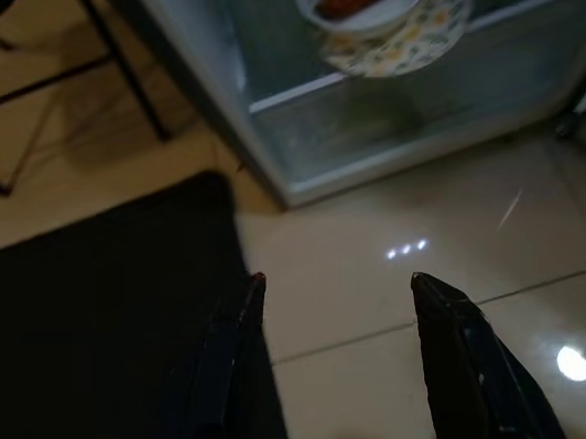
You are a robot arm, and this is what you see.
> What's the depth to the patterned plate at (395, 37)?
~15.1 in
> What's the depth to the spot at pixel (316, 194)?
~23.2 in
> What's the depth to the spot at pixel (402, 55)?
~14.8 in
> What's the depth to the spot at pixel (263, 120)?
~16.2 in
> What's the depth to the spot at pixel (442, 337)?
~3.4 in
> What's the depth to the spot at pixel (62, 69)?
~33.0 in
